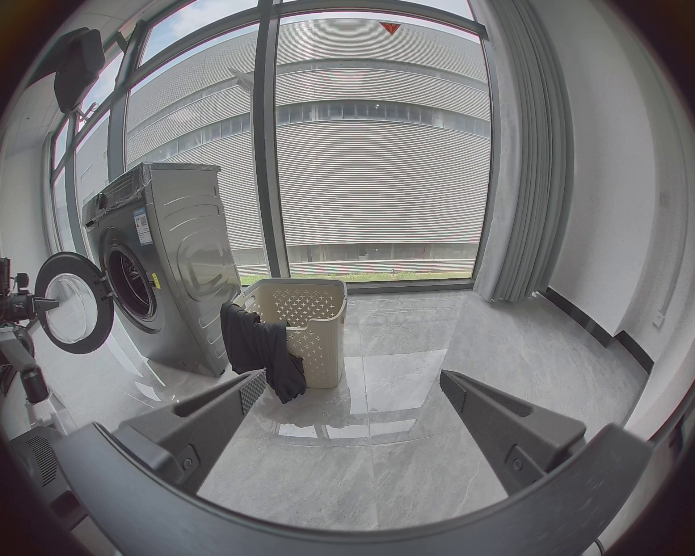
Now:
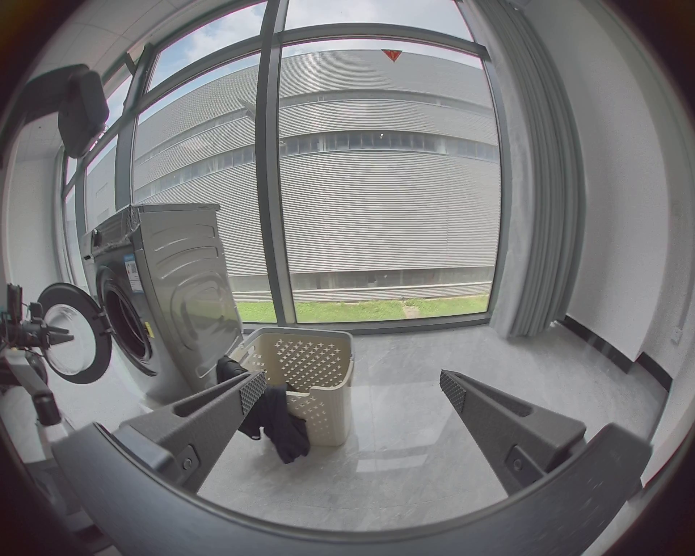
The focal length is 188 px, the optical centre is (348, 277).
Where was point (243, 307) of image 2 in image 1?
[240, 271]
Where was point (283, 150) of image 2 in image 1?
[276, 118]
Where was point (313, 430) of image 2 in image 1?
[309, 370]
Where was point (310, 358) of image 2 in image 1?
[305, 307]
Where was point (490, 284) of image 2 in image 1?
[476, 254]
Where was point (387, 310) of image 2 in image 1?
[377, 272]
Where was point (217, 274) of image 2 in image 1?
[219, 232]
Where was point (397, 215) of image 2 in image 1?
[387, 181]
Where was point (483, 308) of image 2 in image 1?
[468, 275]
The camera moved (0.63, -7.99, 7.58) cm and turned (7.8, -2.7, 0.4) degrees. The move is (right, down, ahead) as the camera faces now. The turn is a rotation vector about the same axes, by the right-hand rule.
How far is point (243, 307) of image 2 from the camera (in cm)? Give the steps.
In image 1: (240, 271)
Lens distortion: too large to triangulate
Estimated depth ~ 121.2 cm
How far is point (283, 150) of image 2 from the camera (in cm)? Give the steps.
In image 1: (276, 118)
Lens distortion: too large to triangulate
Estimated depth ~ 92.5 cm
